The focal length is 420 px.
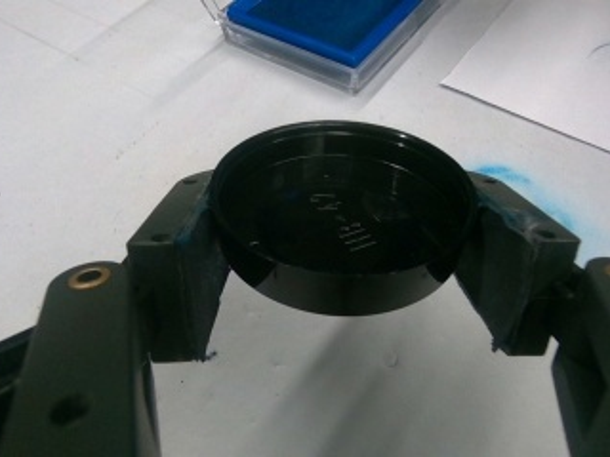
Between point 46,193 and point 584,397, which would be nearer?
point 584,397

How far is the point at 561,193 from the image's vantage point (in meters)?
0.153

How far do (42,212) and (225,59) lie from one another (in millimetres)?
116

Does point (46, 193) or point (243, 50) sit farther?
point (243, 50)

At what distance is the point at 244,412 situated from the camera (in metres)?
0.127

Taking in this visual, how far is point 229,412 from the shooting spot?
12.8 centimetres

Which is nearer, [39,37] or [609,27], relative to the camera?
[609,27]

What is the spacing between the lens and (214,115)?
0.650 feet

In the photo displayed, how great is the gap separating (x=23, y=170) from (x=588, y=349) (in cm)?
22.3

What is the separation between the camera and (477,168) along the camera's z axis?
0.538 ft

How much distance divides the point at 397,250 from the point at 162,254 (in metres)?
0.045

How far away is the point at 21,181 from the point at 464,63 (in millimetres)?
213

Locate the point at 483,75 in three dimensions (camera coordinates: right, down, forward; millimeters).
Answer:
(83, -72, 190)

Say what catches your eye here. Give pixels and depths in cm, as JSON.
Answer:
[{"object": "round black cap", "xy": [342, 218], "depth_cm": 9.1}]

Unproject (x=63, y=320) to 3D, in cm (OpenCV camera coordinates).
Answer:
(-3.4, 1.3, 5.9)

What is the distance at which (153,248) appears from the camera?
0.227 ft

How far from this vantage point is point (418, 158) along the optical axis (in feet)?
0.306

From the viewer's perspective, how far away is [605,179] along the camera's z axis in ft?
0.506
